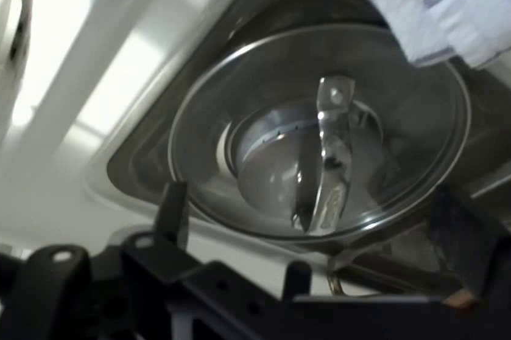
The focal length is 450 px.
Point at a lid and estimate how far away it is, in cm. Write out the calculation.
Location: (254, 121)
Edge pixels: (169, 158), (469, 106)
Size in the image = sqrt((469 - 169)^2 + (158 - 106)^2) = 304 px
Real size ≈ 17.7 cm
Depth = focal length * real size / size in the image = 450 * 17.7 / 304 = 26.2 cm
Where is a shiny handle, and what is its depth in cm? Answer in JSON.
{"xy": [332, 199], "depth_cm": 25.3}
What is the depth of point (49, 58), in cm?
20.5
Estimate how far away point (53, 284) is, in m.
0.10
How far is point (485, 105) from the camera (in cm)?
25.6
